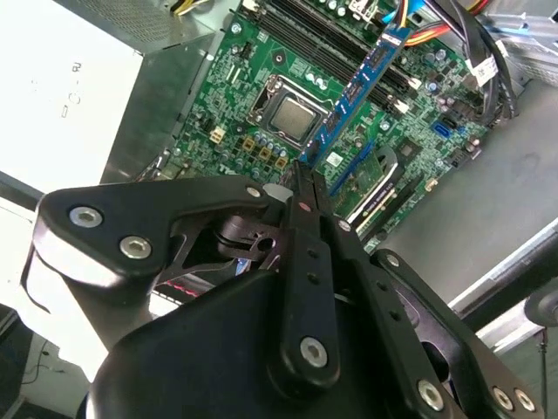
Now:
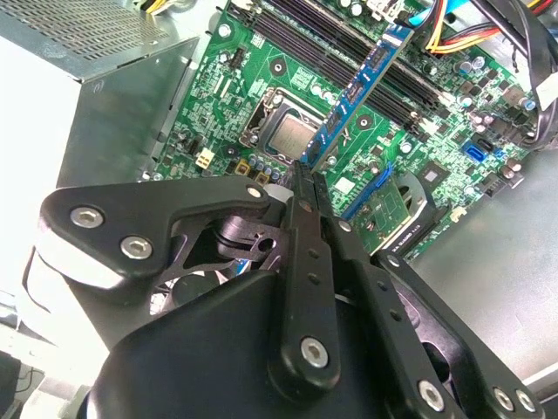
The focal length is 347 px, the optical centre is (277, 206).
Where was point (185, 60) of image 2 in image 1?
[203, 53]
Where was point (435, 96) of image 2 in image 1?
[406, 81]
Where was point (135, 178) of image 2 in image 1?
[157, 155]
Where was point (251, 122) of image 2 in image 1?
[256, 104]
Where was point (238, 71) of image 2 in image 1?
[246, 61]
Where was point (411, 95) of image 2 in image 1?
[386, 81]
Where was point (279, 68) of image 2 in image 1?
[280, 59]
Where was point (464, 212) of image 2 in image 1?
[435, 182]
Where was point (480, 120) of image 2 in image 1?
[444, 101]
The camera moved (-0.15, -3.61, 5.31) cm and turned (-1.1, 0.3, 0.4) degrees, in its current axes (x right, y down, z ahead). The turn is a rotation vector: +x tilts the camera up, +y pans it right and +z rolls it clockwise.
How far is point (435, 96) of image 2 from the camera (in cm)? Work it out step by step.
Match in image 1: (406, 81)
Lens distortion: small
With the camera's turn undone = (406, 81) rotated by (1.1, -0.3, -0.4) degrees = (404, 73)
Shift in x = 404 - 435 = -31 px
Pixels from centre = 404 - 277 = 127 px
Depth = (focal length × move right - pixels from centre × move ahead) / shift = (347 × (-0.15) - 127 × 5.31) / (-31) = (-52.05 - 674.37) / (-31) = -726.42 / (-31) = 23.4 cm
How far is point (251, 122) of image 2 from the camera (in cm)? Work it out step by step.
Match in image 1: (256, 104)
Lens distortion: small
With the camera's turn undone = (256, 104) rotated by (1.1, -0.3, -0.4) degrees = (253, 97)
Shift in y = 97 - 122 = -25 px
Pixels from centre = 97 - 206 = -109 px
Depth = (focal length × move down - pixels from centre × move ahead) / shift = (347 × (-3.61) - (-109) × 5.31) / (-25) = (-1252.67 - (-578.79)) / (-25) = -673.88 / (-25) = 27.0 cm
